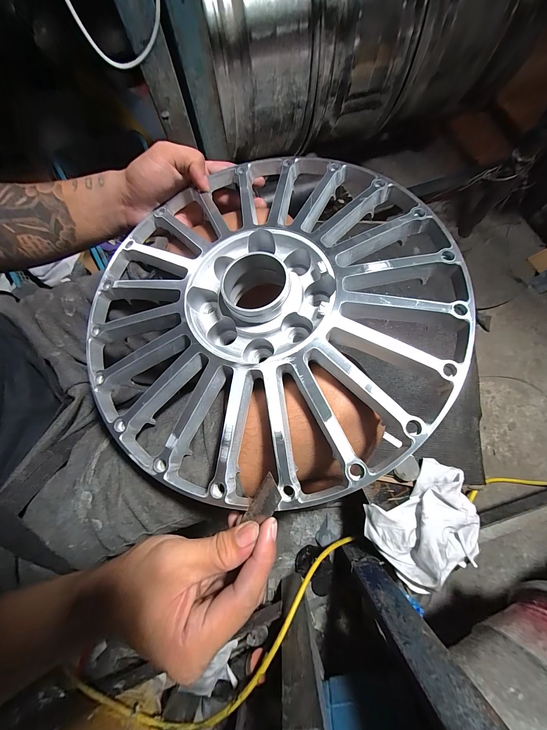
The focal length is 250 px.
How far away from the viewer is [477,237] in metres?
0.783

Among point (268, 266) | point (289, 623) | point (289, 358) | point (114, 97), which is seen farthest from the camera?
point (114, 97)

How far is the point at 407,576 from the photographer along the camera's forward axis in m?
0.423

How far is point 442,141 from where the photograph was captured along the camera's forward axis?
94.8 cm

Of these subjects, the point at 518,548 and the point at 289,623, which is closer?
the point at 289,623

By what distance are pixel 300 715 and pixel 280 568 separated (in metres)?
0.310

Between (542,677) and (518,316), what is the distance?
84.2 cm

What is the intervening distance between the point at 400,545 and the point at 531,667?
174mm

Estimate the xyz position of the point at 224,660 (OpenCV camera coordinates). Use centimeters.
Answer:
(-8.9, 52.9, 44.7)

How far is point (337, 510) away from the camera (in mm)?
630

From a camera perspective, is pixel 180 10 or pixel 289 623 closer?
pixel 180 10

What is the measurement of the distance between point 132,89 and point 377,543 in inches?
51.28

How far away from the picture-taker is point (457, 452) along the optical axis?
1.605 ft

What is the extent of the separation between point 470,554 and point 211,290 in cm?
60.2

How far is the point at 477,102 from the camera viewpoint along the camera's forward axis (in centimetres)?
84.7

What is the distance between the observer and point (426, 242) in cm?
25.7

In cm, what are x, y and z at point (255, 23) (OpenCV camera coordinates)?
(-3.8, -71.2, 52.0)

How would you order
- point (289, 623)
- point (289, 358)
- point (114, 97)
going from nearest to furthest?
point (289, 358), point (289, 623), point (114, 97)

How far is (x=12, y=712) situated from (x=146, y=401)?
0.786 m

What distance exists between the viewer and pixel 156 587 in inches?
6.28

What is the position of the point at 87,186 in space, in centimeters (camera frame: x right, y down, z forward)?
(-20.8, -20.0, 27.9)

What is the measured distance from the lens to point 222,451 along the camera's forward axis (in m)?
0.200
